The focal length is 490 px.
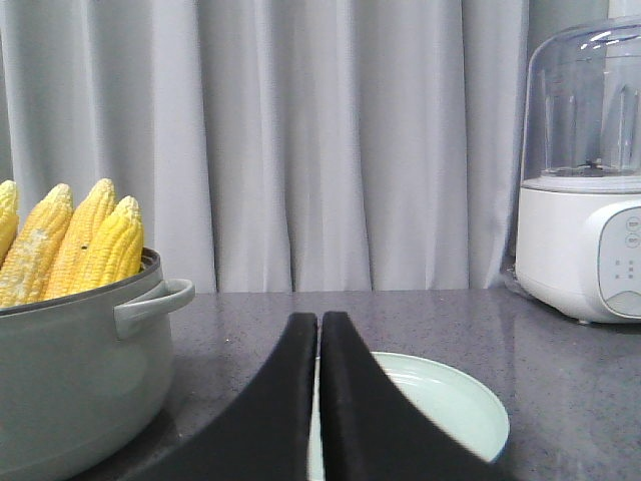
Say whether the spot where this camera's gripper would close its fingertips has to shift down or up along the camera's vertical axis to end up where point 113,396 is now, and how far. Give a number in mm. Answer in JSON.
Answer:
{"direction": "down", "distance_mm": 87}

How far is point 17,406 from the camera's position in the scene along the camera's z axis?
11.89 inches

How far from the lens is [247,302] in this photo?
76.5 centimetres

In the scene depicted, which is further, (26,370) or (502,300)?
(502,300)

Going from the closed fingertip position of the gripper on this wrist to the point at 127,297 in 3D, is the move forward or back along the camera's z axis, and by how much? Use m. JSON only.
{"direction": "forward", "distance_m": 0.237}

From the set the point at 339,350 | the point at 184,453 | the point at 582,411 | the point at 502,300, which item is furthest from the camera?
the point at 502,300

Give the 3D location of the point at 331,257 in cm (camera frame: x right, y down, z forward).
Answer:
(1.7, 5.2, 80.7)

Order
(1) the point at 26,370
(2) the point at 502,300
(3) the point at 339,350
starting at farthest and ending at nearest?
(2) the point at 502,300
(1) the point at 26,370
(3) the point at 339,350

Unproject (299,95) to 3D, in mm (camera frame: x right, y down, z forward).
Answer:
(-32, -201, 778)

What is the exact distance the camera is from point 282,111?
770 mm

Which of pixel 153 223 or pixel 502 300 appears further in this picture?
pixel 153 223

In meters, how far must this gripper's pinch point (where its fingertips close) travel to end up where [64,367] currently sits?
0.262

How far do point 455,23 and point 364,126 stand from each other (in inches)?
7.87

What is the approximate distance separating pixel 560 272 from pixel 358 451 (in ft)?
2.068

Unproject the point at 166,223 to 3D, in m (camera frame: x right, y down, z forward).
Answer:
(-0.244, -0.002, 0.798)

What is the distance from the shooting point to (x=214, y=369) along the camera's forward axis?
1.730 feet

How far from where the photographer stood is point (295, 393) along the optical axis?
0.082 meters

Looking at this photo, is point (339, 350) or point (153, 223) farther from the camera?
point (153, 223)

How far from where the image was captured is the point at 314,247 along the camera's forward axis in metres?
0.813

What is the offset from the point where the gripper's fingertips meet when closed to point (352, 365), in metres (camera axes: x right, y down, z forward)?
(0.006, -0.004, -0.029)

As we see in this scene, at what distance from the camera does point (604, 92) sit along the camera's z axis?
641mm

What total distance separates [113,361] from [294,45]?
22.34 inches

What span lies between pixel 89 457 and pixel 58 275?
165 millimetres

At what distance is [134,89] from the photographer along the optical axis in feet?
2.556

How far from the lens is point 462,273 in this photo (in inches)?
31.44

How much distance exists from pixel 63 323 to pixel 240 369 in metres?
0.240
